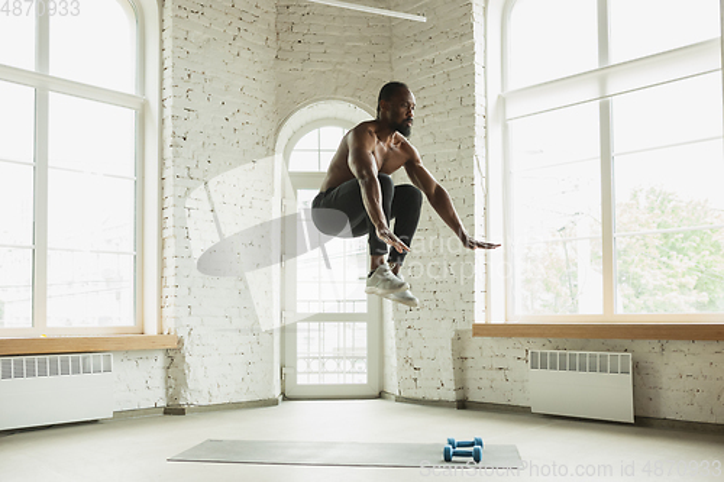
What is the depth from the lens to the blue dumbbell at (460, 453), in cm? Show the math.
Edges: (443, 453), (482, 454)
Actual size across the line of sight ~ 22.2 cm
Size in pixels = sqrt((482 - 443)**2 + (454 - 453)**2) = 39 px
Focal length ~ 670 px
Distance = focal length * actual size / size in pixels = 670 * 22.2 / 39 = 381.4 cm
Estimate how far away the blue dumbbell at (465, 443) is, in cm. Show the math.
Edges: (447, 443), (483, 442)
Actual size across the line of sight ~ 21.4 cm
Size in pixels = sqrt((483 - 447)**2 + (443 - 442)**2) = 36 px
Distance = focal length * actual size / size in pixels = 670 * 21.4 / 36 = 398.3 cm
